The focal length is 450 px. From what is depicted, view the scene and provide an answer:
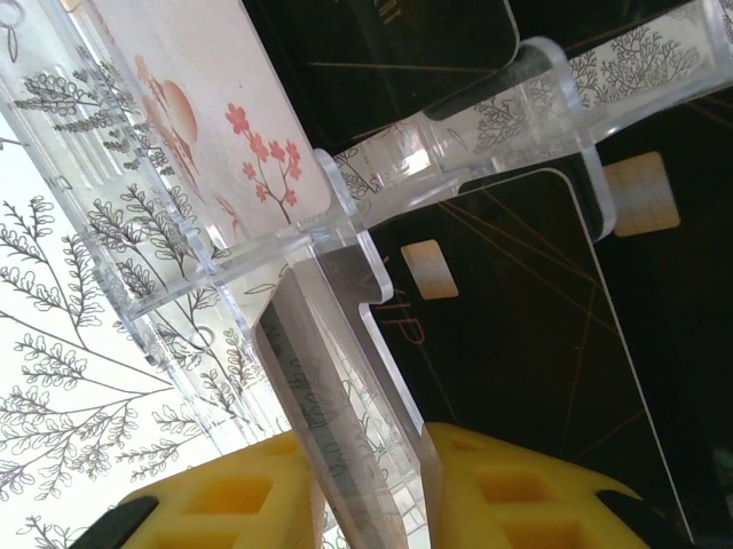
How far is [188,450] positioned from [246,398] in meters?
0.02

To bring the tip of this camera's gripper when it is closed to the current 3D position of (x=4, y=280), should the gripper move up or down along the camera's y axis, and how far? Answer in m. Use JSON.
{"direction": "up", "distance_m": 0.034}

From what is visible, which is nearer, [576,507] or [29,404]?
[576,507]

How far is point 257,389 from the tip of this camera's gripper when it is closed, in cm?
6.1

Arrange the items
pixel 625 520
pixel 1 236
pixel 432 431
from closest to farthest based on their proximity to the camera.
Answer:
pixel 625 520 < pixel 432 431 < pixel 1 236

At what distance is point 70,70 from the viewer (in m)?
0.12

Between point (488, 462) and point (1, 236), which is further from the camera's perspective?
point (1, 236)

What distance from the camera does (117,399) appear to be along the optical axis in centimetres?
13.1

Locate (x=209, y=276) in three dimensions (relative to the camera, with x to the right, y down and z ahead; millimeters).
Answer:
(-48, 1, 134)

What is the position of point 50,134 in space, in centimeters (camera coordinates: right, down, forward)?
(-8.6, -3.8, 11.9)

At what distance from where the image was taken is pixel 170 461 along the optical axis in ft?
0.45

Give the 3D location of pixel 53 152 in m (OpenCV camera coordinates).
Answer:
(-0.086, -0.033, 0.119)

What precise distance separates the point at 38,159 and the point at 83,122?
0.050ft

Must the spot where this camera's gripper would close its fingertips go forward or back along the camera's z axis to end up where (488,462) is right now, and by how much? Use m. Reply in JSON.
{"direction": "back", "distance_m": 0.021}

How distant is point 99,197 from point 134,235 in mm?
14

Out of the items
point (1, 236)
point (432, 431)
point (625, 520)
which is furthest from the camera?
point (1, 236)

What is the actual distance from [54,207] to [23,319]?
0.03 m

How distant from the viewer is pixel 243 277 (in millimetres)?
137

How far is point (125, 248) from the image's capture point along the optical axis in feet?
0.42

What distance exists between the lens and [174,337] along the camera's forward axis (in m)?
0.13

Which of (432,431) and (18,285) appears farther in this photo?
(18,285)

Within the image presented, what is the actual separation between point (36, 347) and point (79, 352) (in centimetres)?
1.1

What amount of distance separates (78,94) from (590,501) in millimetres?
147

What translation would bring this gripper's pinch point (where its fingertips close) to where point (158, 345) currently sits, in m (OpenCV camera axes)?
(-0.064, -0.014, 0.039)

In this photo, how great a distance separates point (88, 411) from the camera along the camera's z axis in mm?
129

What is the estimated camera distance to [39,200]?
0.12 metres

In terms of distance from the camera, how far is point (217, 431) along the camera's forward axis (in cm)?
14.0
